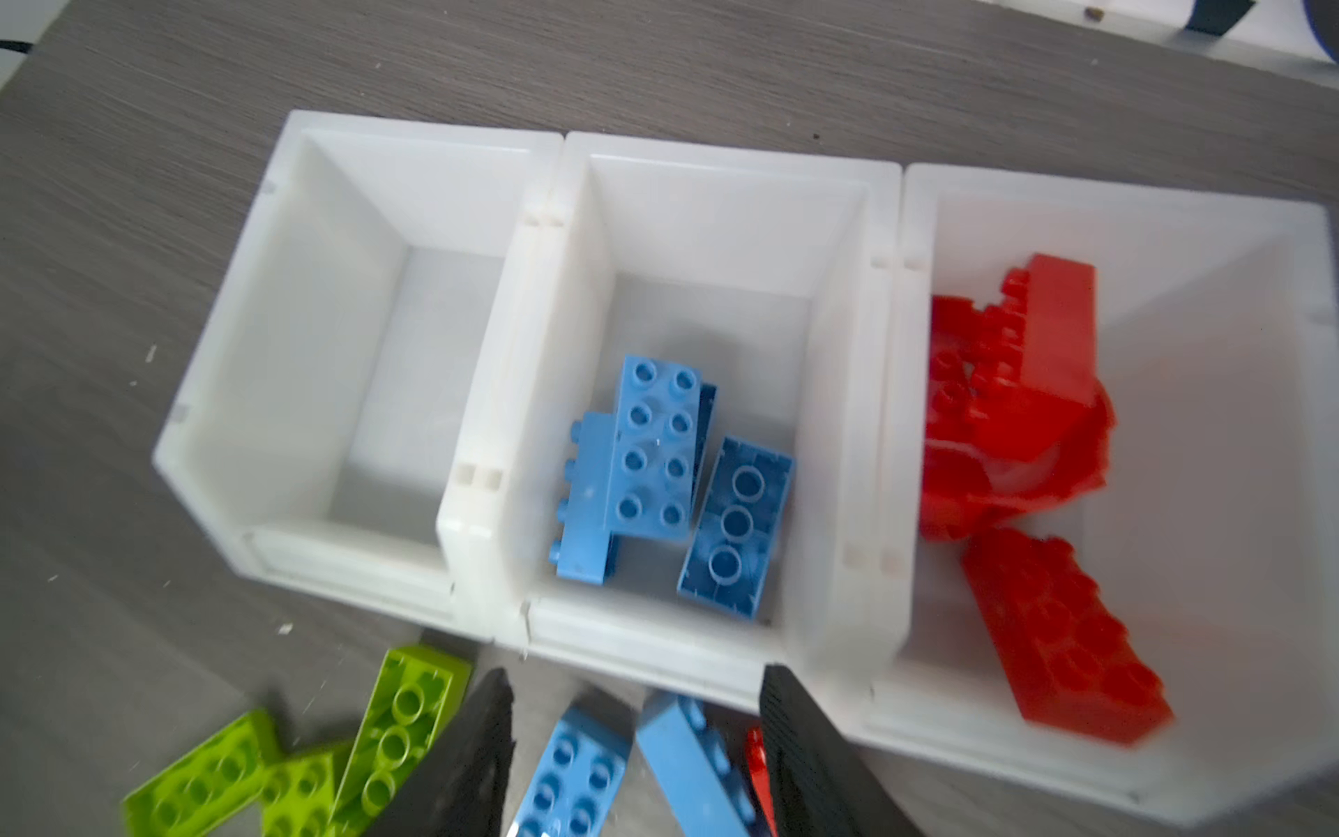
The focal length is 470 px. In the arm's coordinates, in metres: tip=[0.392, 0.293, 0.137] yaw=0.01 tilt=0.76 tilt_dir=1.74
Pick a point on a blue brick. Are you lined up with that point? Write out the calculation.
Blue brick: pixel (722, 577)
Going straight down, the gripper lands at: (667, 636)
Error right in the picture ≈ 0.021 m
Error up in the picture ≈ 0.019 m
Picture right, in the arm's axes = (cos(yaw), sin(yaw)) = (cos(0.01), sin(0.01)) = (1.000, 0.010)
Picture up, in the arm's axes = (-sin(yaw), cos(yaw)) = (-0.010, 1.000)
Move = error right × picture right + error up × picture up = 0.021 × (1.000, 0.010) + 0.019 × (-0.010, 1.000) = (0.021, 0.019) m
New position = tip + move = (0.392, 0.293) + (0.021, 0.019) = (0.413, 0.312) m
Distance to move = √(0.021² + 0.019²) = 0.028 m
Lined up (within 0.02 m)? 0.028 ≥ 0.02, so no
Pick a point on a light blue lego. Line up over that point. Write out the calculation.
Light blue lego: pixel (681, 745)
Going straight down, the gripper lands at: (667, 636)
Error right in the picture ≈ 0.004 m
Error up in the picture ≈ -0.036 m
Picture right, in the arm's axes = (cos(yaw), sin(yaw)) = (cos(0.01), sin(0.01)) = (1.000, 0.010)
Picture up, in the arm's axes = (-sin(yaw), cos(yaw)) = (-0.010, 1.000)
Move = error right × picture right + error up × picture up = 0.004 × (1.000, 0.010) + (-0.036) × (-0.010, 1.000) = (0.004, -0.036) m
New position = tip + move = (0.392, 0.293) + (0.004, -0.036) = (0.396, 0.257) m
Distance to move = √(0.004² + (-0.036)²) = 0.036 m
Lined up already (within 0.02 m)? 0.036 ≥ 0.02, so no
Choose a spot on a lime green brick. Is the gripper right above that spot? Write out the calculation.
Lime green brick: pixel (211, 782)
Going straight down, the gripper lands at: (667, 636)
Error right in the picture ≈ -0.205 m
Error up in the picture ≈ -0.064 m
Picture right, in the arm's axes = (cos(yaw), sin(yaw)) = (cos(0.01), sin(0.01)) = (1.000, 0.010)
Picture up, in the arm's axes = (-sin(yaw), cos(yaw)) = (-0.010, 1.000)
Move = error right × picture right + error up × picture up = -0.205 × (1.000, 0.010) + (-0.064) × (-0.010, 1.000) = (-0.204, -0.066) m
New position = tip + move = (0.392, 0.293) + (-0.204, -0.066) = (0.188, 0.227) m
Distance to move = √((-0.204)² + (-0.066)²) = 0.214 m
Lined up (within 0.02 m)? 0.214 ≥ 0.02, so no
